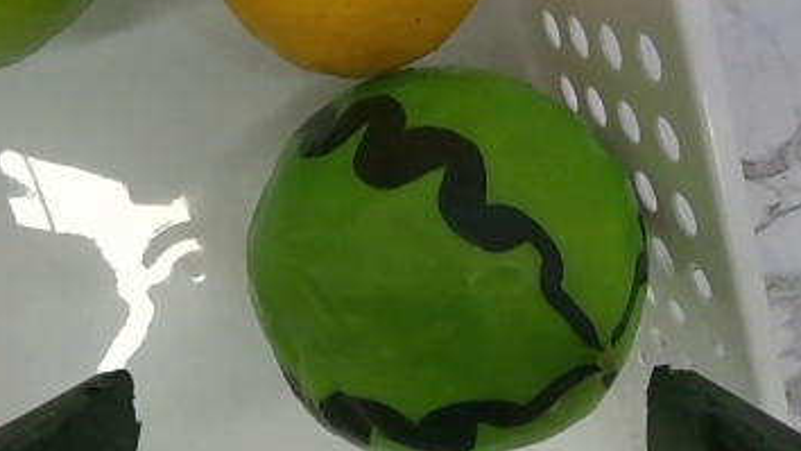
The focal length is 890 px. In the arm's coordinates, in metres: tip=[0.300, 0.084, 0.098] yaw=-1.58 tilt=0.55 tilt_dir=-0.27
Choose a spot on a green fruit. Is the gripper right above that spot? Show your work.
Green fruit: at (446, 243)
Where the gripper would land: (392, 383)
Gap right in the picture ~ 0.010 m
Gap up in the picture ~ 0.024 m
Picture right, in the arm's axes = (cos(yaw), sin(yaw)) = (cos(-1.58), sin(-1.58)) = (-0.009, -1.000)
Picture up, in the arm's axes = (-sin(yaw), cos(yaw)) = (1.000, -0.009)
Move = gap right * picture right + gap up * picture up = 0.010 * (-0.009, -1.000) + 0.024 * (1.000, -0.009) = (0.024, -0.010) m
Target = tip + move = (0.300, 0.084) + (0.024, -0.010) = (0.324, 0.074) m
Length of the move = sqrt(0.024**2 + (-0.010)**2) = 0.026 m
Lined up (within 0.02 m)? 0.026 >= 0.02, so no
